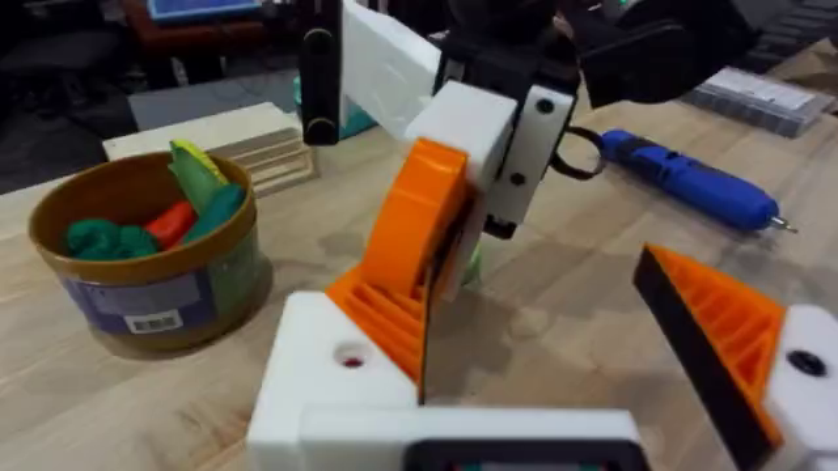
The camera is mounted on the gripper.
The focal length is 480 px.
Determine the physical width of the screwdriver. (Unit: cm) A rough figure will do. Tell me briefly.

The true width of the screwdriver is 4 centimetres.

